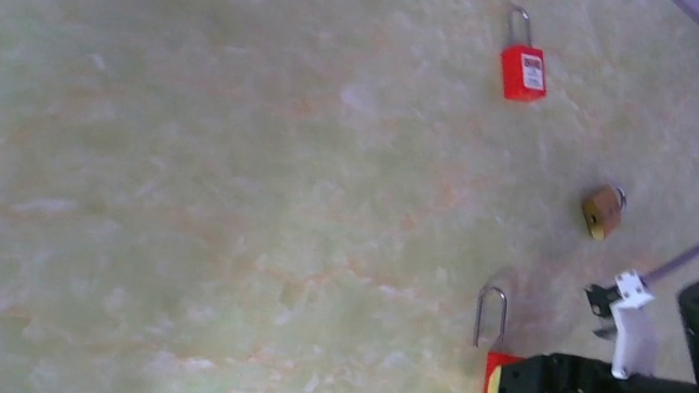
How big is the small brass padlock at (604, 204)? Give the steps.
Physical size ≈ 5.6 cm
Opposite edges: (604, 186), (604, 238)
Size in the image = 238 − 186 = 52 px
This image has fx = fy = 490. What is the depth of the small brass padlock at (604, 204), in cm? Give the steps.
Depth = focal length × physical size ÷ size in the image = 490 × 5.6 ÷ 52 = 52.8 cm
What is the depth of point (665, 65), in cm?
63.7
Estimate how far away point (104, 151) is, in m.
0.279
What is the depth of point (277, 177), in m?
0.337
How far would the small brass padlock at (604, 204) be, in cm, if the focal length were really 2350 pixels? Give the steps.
Depth = focal length × physical size ÷ size in the image = 2350 × 5.6 ÷ 52 = 253.1 cm
